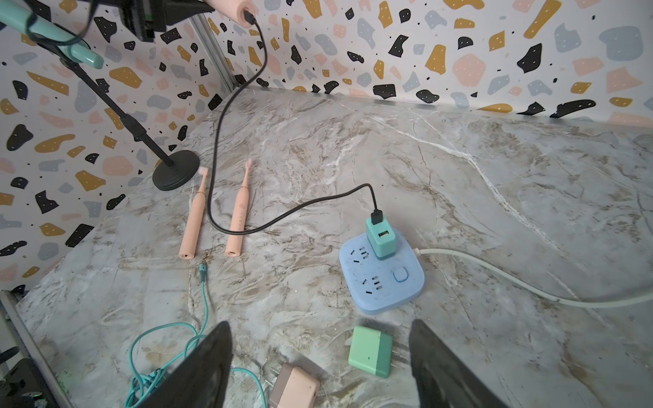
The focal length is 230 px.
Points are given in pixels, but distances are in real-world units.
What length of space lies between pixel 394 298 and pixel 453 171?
0.800 feet

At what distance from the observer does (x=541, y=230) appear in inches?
12.38

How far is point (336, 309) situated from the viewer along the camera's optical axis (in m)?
0.32

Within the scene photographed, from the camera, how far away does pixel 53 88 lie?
47.0 cm

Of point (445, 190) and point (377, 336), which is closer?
point (377, 336)

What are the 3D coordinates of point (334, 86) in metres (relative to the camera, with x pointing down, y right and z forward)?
(-0.294, 0.035, 0.620)

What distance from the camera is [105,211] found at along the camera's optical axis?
58.6 centimetres

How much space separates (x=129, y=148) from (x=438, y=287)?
2.501 feet

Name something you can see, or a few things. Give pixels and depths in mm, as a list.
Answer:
- teal adapter (381,239): 275 mm
- blue power strip (385,282): 291 mm

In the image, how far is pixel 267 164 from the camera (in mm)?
510

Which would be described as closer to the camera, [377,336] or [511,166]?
[377,336]

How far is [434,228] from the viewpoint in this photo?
0.35 metres

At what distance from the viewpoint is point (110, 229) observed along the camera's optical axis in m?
0.50

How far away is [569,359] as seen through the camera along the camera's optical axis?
24.0 cm

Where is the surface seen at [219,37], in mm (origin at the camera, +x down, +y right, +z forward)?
(-458, -304, 678)

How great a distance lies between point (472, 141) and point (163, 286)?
0.60 m

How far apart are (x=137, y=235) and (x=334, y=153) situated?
43.9 cm
